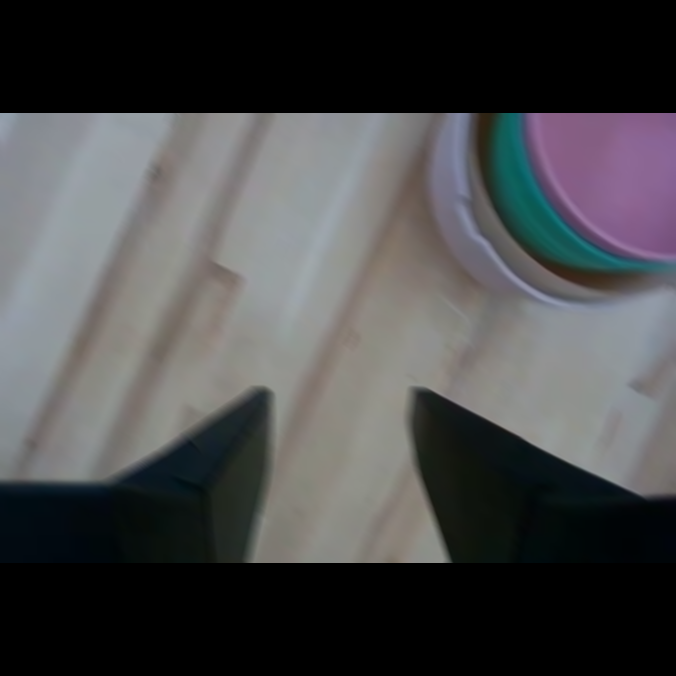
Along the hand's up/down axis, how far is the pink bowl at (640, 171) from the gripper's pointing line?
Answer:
up 6.7 cm
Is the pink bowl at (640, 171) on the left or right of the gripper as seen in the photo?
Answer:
right
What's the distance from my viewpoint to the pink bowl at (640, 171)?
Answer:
22.3 cm
